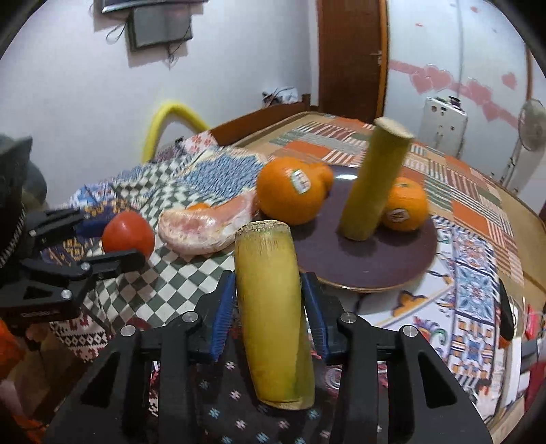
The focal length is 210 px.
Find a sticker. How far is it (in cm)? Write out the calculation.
Location: (300, 181)
Edge pixels: (294, 170), (306, 191)
Size in pixels = √((306 - 294)² + (191 - 170)²) = 24 px
True size ≈ 2.0 cm
Depth = focal length · true size / size in pixels = 210 · 2.0 / 24 = 17.5 cm
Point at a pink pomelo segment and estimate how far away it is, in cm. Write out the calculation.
Location: (207, 230)
Edge pixels: (205, 208), (215, 252)
Size in pixels = √((215 - 205)² + (252 - 208)²) = 45 px
True size ≈ 4.4 cm
Depth = focal length · true size / size in pixels = 210 · 4.4 / 45 = 20.5 cm
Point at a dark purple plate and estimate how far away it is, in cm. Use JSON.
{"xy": [382, 262], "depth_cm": 16.6}
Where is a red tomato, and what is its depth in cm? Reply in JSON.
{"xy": [128, 232], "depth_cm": 13.4}
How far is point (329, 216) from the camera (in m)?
0.218
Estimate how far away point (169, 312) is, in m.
0.153
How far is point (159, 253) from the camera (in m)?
0.203
